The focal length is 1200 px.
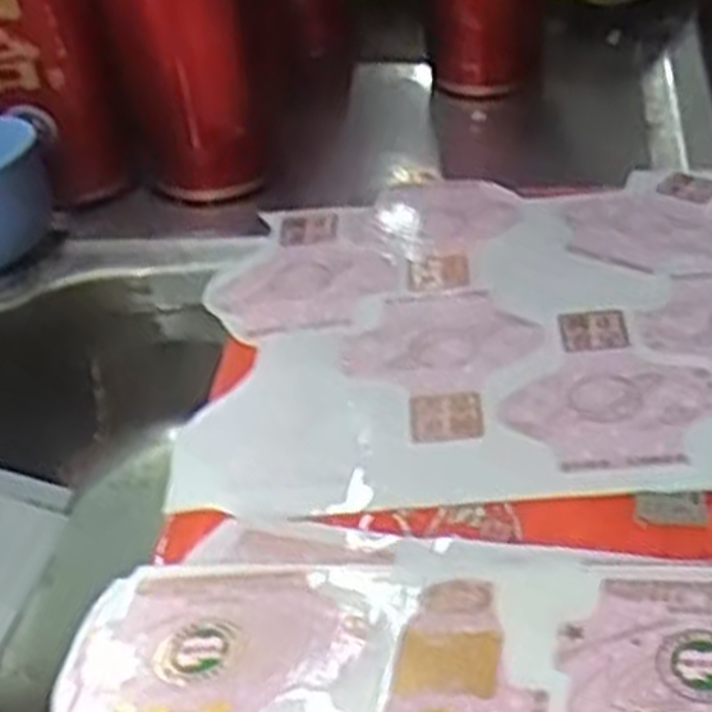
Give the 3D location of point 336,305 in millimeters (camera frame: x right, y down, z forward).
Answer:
(-8, -23, 547)

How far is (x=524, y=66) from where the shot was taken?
0.676 meters

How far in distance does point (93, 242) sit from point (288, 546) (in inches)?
9.40

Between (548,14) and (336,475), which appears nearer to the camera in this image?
(336,475)

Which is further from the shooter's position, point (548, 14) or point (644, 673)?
point (548, 14)

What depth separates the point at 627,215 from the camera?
57.4cm

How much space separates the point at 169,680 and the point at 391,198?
30.1 centimetres

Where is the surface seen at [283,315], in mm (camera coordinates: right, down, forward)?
(-32, -18, 545)

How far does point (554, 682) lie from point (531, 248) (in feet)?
0.819

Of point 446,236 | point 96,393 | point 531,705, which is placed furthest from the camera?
point 96,393

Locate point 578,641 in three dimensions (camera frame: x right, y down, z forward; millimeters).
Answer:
(71, 92, 379)

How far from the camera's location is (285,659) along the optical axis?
1.270 ft

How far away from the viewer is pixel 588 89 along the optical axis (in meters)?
0.678

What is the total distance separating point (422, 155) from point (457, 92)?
42 mm

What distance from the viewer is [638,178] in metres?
0.589

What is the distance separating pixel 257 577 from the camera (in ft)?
1.378

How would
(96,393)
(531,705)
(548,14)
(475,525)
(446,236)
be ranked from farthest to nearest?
(96,393)
(548,14)
(446,236)
(475,525)
(531,705)

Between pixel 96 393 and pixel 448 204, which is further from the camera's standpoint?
pixel 96 393

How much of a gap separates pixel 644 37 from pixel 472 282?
0.807 feet

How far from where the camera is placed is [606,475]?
1.474 ft

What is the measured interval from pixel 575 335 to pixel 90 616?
9.07 inches

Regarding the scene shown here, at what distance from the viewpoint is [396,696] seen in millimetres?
366

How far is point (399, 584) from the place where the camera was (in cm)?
40.9
